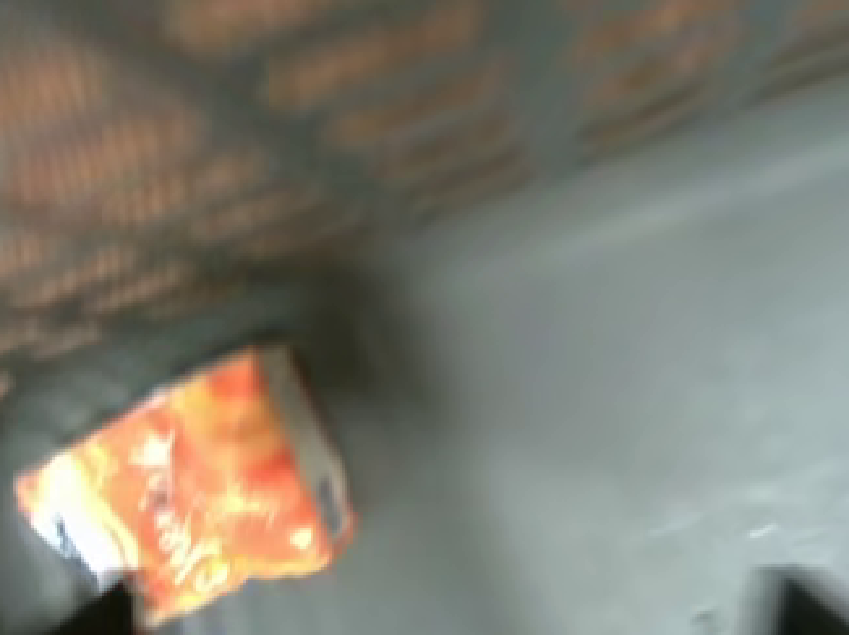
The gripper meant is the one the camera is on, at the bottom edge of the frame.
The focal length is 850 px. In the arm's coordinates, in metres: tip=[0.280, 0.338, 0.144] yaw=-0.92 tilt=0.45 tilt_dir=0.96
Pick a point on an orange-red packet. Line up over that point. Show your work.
Orange-red packet: pixel (189, 500)
Going straight down, the gripper lands at: (505, 434)
Gap right in the picture ≈ -0.070 m
Gap up in the picture ≈ -0.013 m
Picture right, in the arm's axes = (cos(yaw), sin(yaw)) = (cos(-0.92), sin(-0.92)) = (0.606, -0.796)
Picture up, in the arm's axes = (-sin(yaw), cos(yaw)) = (0.796, 0.606)
Move = gap right * picture right + gap up * picture up = -0.070 * (0.606, -0.796) + (-0.013) * (0.796, 0.606) = (-0.053, 0.048) m
Target = tip + move = (0.280, 0.338) + (-0.053, 0.048) = (0.227, 0.386) m
Distance to move = sqrt((-0.053)^2 + 0.048^2) = 0.072 m
Lined up before the move (within 0.02 m)? 0.072 >= 0.02, so no
